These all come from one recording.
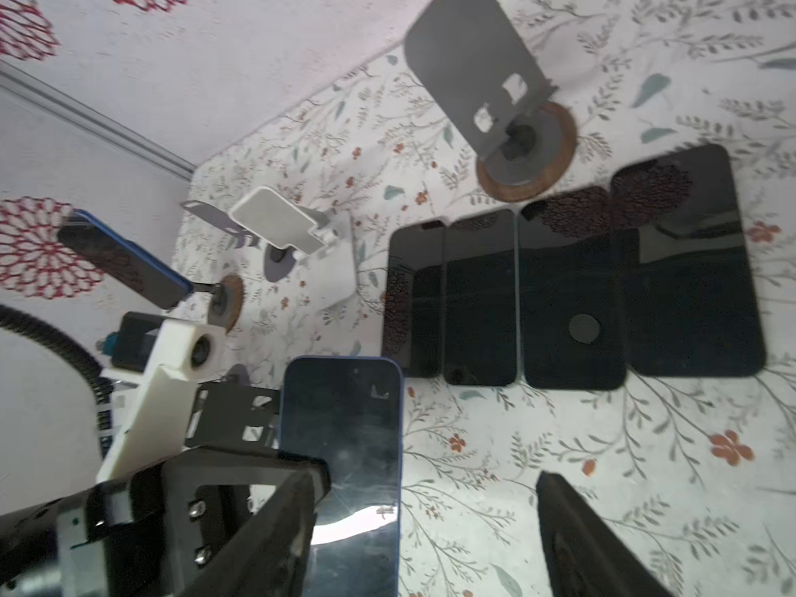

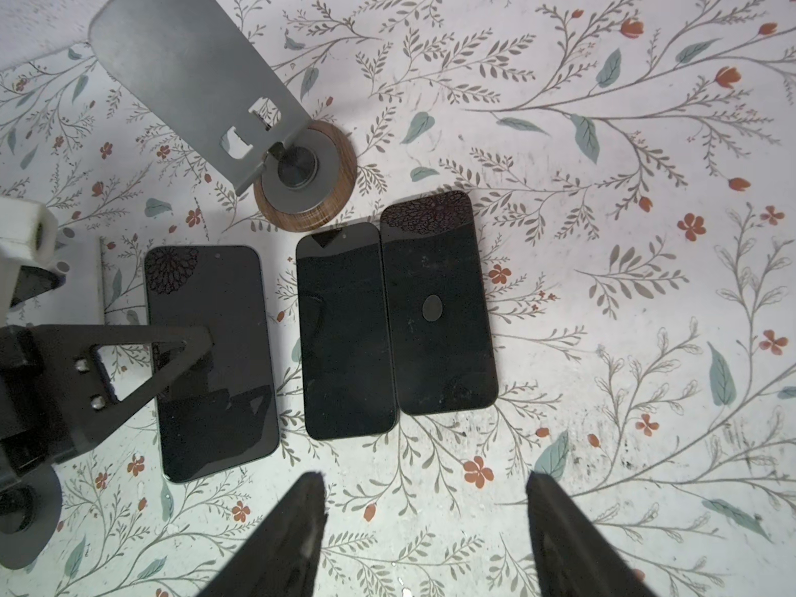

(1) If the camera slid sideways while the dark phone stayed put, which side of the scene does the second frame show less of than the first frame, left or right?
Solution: left
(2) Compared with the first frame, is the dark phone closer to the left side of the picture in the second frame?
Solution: yes
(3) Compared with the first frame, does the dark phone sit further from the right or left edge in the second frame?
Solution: right
